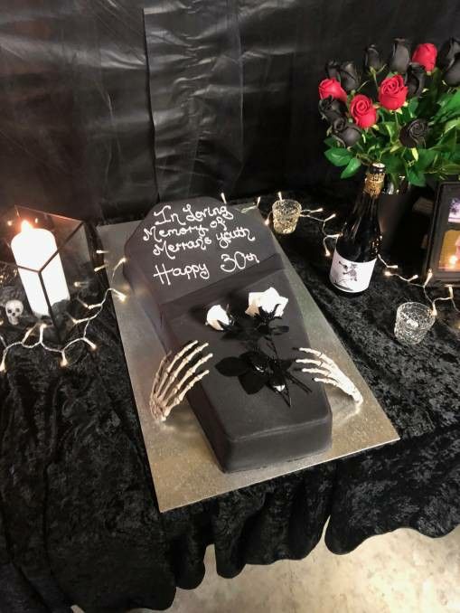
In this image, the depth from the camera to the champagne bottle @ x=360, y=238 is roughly 1.36 m.
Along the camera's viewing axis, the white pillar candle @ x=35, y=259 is 1.26 m out.
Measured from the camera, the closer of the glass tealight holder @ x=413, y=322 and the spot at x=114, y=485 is the spot at x=114, y=485.
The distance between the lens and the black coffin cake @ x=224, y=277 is 1.31 m.
